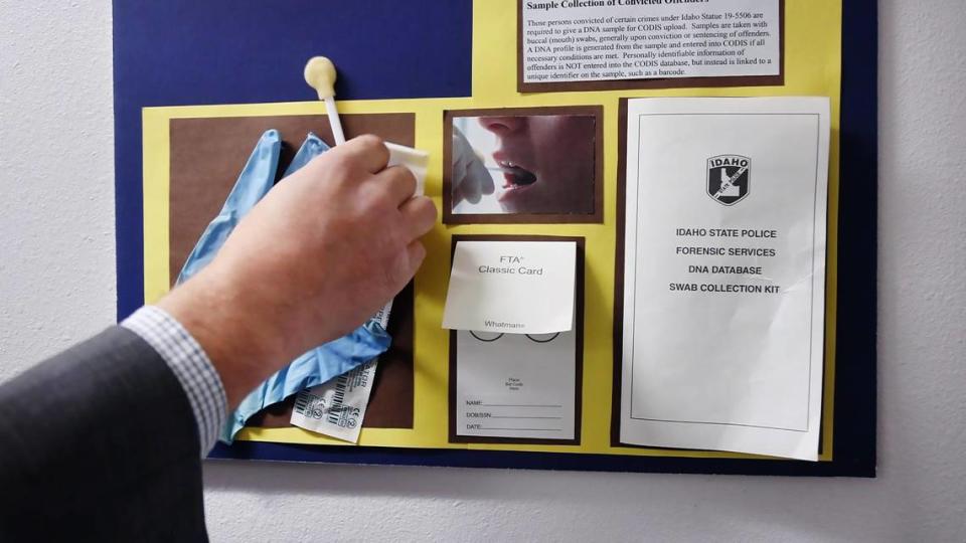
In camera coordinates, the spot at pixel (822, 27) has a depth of 45.7 cm.
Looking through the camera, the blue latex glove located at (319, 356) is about 48.1 cm away.
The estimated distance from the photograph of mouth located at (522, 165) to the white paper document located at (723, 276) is 15.2 cm.
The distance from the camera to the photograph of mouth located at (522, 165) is 47.7 cm.
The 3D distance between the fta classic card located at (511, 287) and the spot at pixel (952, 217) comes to 29.2 cm.
